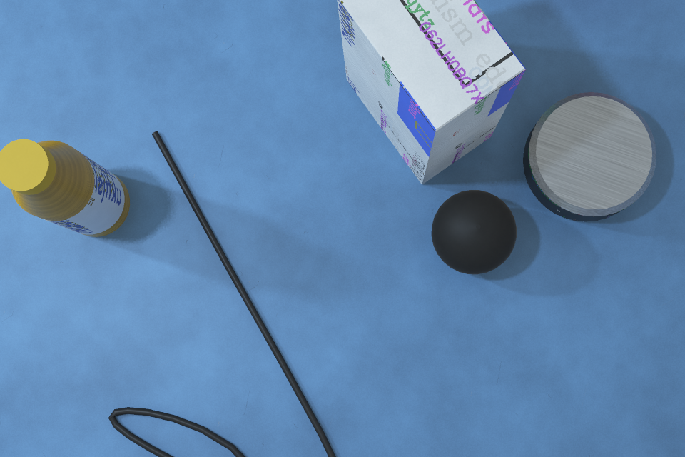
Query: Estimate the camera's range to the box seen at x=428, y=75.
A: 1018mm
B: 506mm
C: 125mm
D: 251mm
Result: B
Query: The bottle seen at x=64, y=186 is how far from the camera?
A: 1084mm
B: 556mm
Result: B
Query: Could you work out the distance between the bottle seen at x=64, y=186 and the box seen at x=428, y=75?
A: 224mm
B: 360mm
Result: A
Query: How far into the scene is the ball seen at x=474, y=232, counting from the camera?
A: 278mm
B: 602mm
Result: B
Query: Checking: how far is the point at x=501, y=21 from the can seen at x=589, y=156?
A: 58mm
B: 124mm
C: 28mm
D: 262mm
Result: B
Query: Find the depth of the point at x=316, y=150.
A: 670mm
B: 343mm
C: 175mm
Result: A
